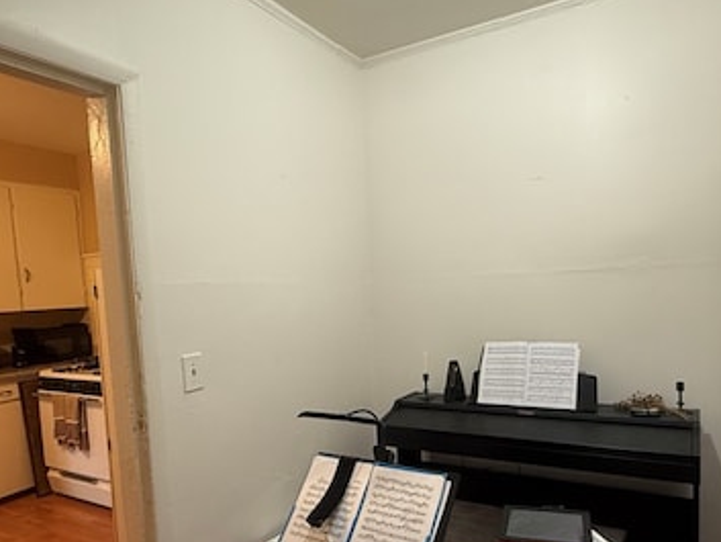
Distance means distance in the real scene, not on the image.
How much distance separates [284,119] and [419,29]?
84 cm

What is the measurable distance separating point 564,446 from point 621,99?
1.52 m

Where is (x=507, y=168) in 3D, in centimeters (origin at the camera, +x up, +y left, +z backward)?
(48, -73, -260)

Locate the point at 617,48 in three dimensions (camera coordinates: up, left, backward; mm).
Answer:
(947, -1131, -2351)

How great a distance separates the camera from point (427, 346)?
9.23 ft

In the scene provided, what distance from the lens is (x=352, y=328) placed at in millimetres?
2828

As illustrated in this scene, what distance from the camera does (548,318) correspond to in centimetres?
247

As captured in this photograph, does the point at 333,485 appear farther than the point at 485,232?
No

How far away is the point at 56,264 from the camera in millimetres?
4311

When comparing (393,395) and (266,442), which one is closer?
(266,442)

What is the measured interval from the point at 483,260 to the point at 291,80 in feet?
4.08

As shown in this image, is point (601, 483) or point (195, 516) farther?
point (601, 483)

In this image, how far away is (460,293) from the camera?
8.93 ft

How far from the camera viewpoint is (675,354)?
2.17 meters

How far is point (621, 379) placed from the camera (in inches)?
90.0

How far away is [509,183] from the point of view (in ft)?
8.49

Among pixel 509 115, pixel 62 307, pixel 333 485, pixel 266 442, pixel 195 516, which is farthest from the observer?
pixel 62 307

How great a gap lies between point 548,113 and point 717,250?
0.96 metres

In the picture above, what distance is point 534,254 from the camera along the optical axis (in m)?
2.52

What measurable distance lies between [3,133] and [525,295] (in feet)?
12.5

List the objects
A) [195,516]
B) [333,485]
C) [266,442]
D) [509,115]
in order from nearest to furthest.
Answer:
[333,485]
[195,516]
[266,442]
[509,115]

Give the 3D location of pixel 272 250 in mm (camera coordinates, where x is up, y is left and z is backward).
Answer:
(70, 371, -2335)

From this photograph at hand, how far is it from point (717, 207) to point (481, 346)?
1195mm
